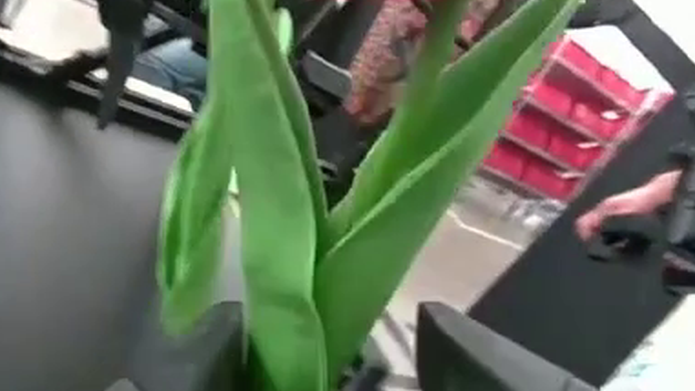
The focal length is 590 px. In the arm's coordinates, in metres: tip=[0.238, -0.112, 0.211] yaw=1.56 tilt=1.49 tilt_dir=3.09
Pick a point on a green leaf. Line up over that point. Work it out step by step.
Green leaf: at (274, 390)
Spot straight below the gripper: (337, 332)
Offset right in the image: about -0.008 m
Offset up in the image: about -0.010 m
Image right, in the arm's axes = (cos(yaw), sin(yaw)) = (cos(1.56), sin(1.56)) = (0.011, 1.000)
Image up, in the arm's axes = (-sin(yaw), cos(yaw)) = (-1.000, 0.011)
Move = offset right * image right + offset up * image up = -0.008 * (0.011, 1.000) + (-0.010) * (-1.000, 0.011) = (0.010, -0.008) m
New position = tip + move = (0.238, -0.112) + (0.010, -0.008) = (0.248, -0.120) m
Length of the move = sqrt(0.010^2 + (-0.008)^2) = 0.013 m
Lined up before moving (within 0.02 m)? 0.013 < 0.02, so yes
